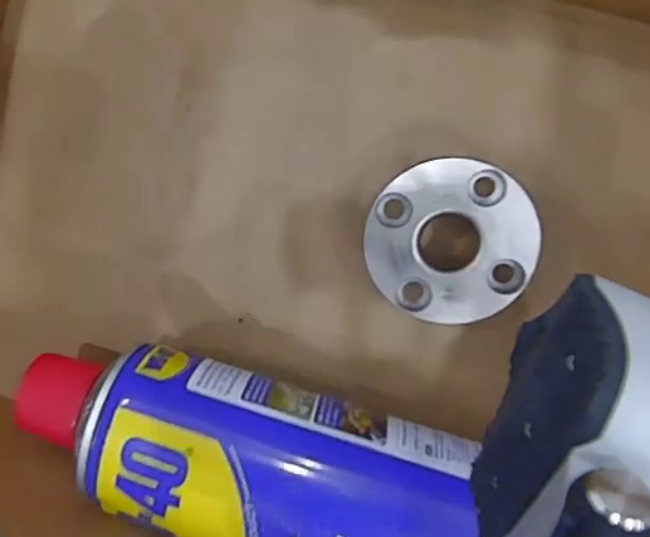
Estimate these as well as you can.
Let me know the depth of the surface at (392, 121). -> Approx. 219 mm
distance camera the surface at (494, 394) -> Approx. 233 mm
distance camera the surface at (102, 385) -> Approx. 194 mm
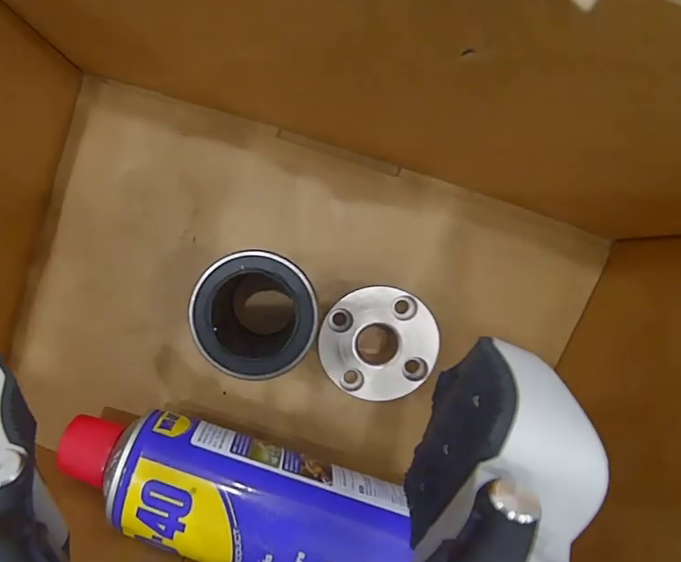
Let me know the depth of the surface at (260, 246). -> Approx. 227 mm
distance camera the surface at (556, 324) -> Approx. 240 mm
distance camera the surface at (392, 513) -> Approx. 186 mm
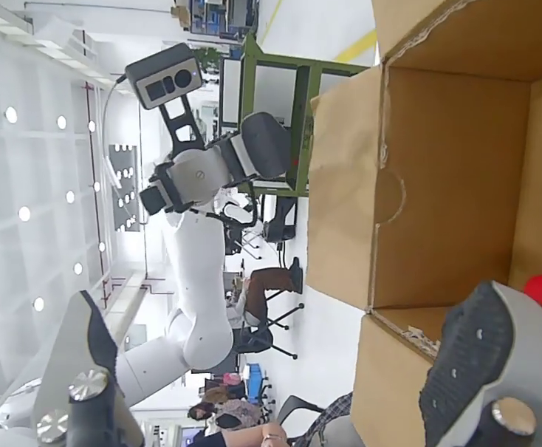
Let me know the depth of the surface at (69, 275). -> Approx. 5933 mm
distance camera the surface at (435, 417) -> Approx. 80 mm
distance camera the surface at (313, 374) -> Approx. 2974 mm
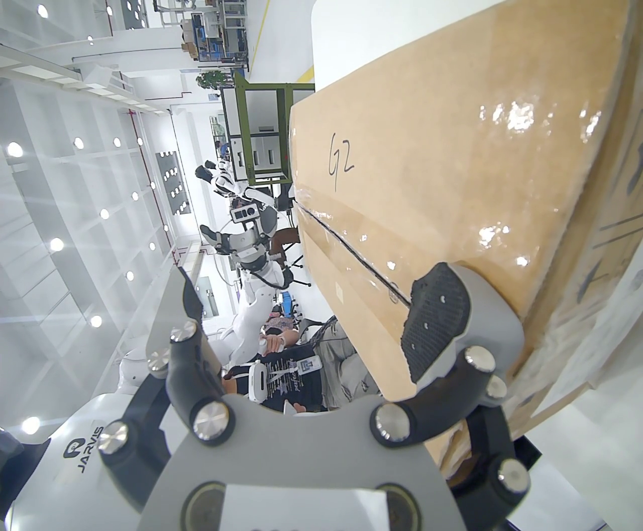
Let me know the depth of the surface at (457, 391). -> Approx. 61 mm
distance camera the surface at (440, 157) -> Approx. 90 mm
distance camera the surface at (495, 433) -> Approx. 63 mm
